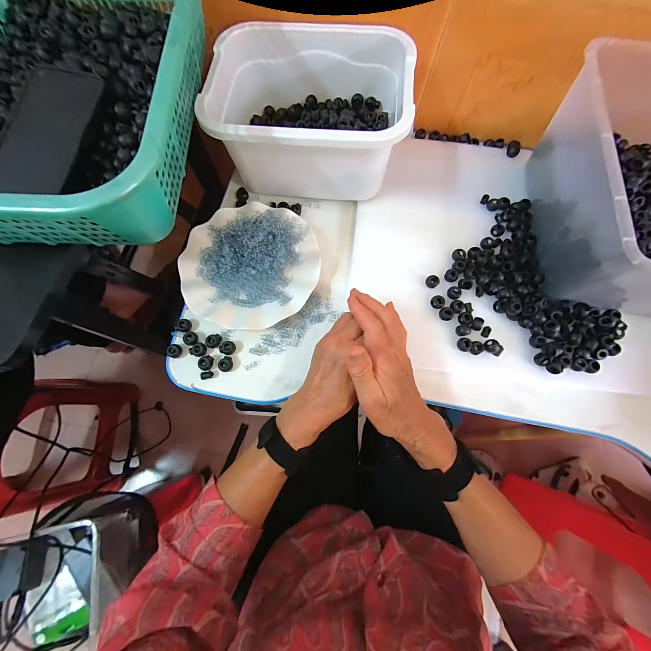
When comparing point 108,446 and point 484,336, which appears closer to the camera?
point 484,336

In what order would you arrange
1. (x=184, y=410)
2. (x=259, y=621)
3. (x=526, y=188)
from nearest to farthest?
(x=259, y=621)
(x=526, y=188)
(x=184, y=410)

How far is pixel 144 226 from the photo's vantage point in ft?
0.90

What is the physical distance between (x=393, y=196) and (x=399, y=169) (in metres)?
0.05

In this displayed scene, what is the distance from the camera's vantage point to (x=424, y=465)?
0.907 ft

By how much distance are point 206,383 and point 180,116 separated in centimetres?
29.8

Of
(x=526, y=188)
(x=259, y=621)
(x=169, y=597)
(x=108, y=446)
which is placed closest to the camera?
(x=169, y=597)

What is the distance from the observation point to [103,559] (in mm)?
531

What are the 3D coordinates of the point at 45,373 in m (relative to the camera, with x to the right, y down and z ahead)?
(-0.971, 0.165, 0.963)

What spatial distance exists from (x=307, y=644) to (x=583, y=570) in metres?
1.15

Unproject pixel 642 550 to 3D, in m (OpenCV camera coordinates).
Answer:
(0.618, 0.438, 0.541)

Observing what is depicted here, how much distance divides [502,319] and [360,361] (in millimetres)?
239

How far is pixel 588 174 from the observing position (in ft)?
0.98

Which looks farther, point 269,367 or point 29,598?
point 29,598

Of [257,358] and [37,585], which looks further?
[37,585]

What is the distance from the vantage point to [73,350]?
39.79 inches

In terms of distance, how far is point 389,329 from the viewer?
0.953 ft

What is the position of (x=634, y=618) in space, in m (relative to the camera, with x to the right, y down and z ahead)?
(0.876, 0.831, 0.788)

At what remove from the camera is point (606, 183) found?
27.2cm

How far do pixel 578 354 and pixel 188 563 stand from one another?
0.49 metres

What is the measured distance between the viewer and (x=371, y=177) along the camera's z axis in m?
0.39

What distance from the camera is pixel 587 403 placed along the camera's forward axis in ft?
1.16

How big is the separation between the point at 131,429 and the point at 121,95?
0.97m
